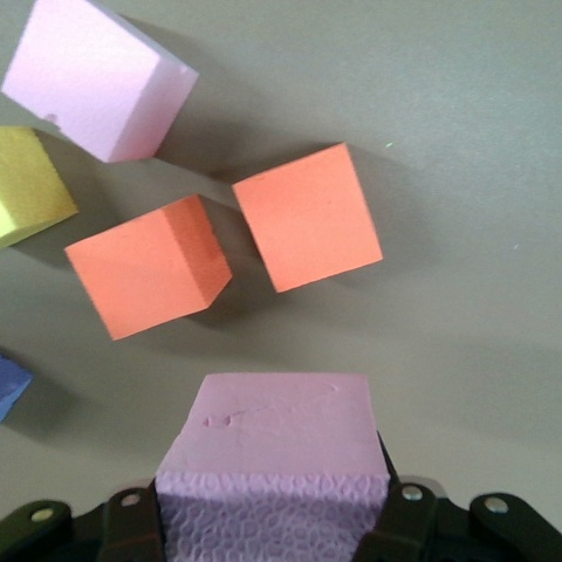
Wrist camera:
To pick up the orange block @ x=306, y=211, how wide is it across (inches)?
~2.4 in

